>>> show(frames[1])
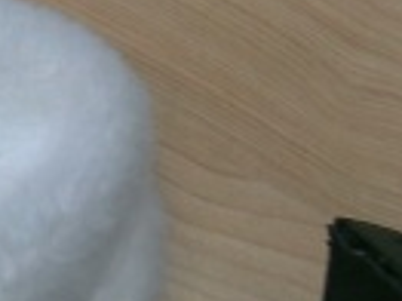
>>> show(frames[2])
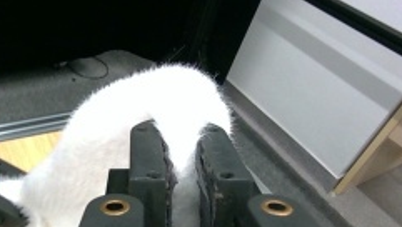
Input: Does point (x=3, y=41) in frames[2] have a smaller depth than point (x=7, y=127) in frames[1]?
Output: no
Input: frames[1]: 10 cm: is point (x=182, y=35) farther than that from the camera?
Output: yes
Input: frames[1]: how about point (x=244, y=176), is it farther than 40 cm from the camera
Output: no
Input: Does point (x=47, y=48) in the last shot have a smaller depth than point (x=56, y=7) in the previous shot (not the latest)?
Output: no
